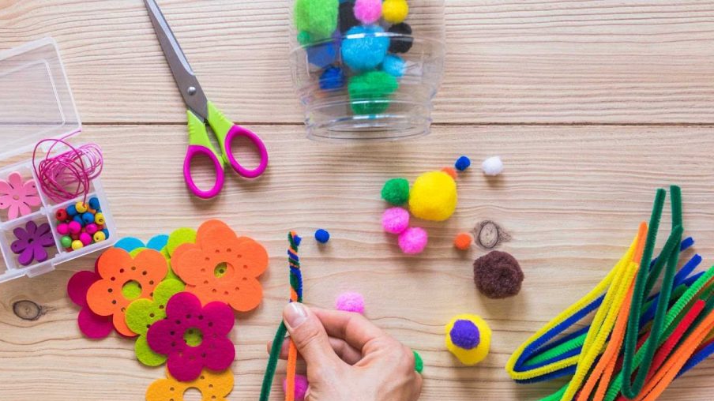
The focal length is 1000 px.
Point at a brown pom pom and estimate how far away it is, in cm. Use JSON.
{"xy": [497, 275], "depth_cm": 70.8}
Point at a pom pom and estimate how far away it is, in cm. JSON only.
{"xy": [434, 196], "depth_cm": 70.4}
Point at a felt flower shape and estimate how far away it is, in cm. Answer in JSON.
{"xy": [222, 267], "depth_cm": 72.8}
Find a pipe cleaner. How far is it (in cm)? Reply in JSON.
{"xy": [272, 365], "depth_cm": 70.2}
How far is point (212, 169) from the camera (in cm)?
73.1
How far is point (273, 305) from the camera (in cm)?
72.9
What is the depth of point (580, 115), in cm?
72.4
